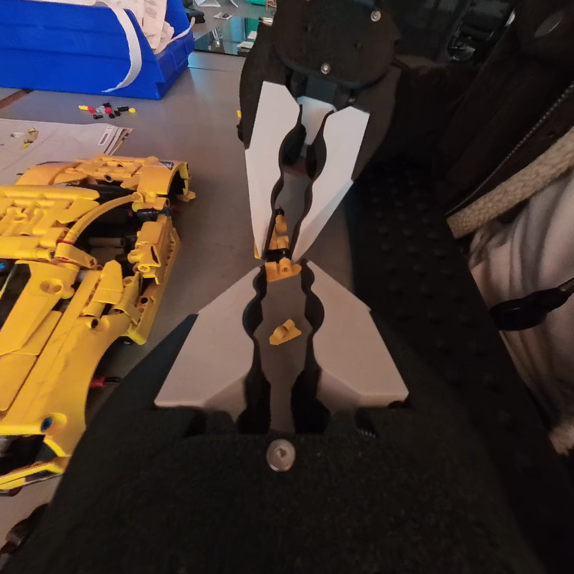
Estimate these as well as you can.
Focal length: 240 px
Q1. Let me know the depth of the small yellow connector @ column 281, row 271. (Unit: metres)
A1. Somewhere near 0.144 m.

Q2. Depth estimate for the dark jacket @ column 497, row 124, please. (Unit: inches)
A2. Somewhere near 8.7 in.

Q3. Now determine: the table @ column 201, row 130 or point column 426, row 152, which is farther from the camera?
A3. My answer is the table @ column 201, row 130.

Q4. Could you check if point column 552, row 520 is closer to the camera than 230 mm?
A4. yes

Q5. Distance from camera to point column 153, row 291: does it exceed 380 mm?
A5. no

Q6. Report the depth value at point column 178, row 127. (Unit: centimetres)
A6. About 35.4 cm from the camera.

